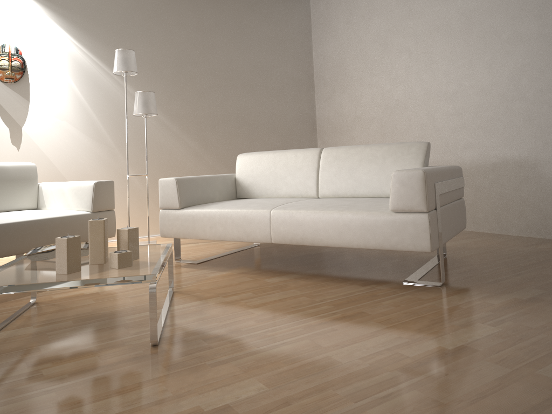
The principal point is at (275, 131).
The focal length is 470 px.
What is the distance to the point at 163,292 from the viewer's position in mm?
2442

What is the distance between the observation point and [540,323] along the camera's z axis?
5.72 ft

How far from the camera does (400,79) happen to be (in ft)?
15.3

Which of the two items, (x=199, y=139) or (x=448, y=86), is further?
(x=199, y=139)

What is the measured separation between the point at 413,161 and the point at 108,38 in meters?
3.11

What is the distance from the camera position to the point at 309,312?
2001 millimetres

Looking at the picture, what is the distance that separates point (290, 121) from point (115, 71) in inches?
88.8

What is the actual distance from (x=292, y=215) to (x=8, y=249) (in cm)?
159

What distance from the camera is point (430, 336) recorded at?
5.48ft

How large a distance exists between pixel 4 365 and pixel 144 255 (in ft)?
2.18

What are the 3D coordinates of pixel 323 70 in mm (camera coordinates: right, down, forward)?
(572, -733, 5662)

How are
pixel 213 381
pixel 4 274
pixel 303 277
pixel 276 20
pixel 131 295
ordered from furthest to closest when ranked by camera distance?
pixel 276 20 > pixel 303 277 > pixel 131 295 > pixel 4 274 > pixel 213 381

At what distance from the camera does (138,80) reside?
461 centimetres

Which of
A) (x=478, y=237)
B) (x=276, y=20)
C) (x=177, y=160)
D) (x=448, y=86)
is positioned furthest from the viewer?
(x=276, y=20)

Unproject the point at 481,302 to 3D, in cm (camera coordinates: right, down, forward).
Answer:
(88, 74, 203)

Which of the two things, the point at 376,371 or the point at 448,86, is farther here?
the point at 448,86

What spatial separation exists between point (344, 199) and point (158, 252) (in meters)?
1.22

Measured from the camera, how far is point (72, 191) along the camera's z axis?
324cm

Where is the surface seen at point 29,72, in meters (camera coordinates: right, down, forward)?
(-2.14, -0.51, 4.09)

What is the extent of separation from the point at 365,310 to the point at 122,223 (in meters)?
3.02

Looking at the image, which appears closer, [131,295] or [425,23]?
[131,295]

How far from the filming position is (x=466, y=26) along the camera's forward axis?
13.3 ft

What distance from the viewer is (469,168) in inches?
158
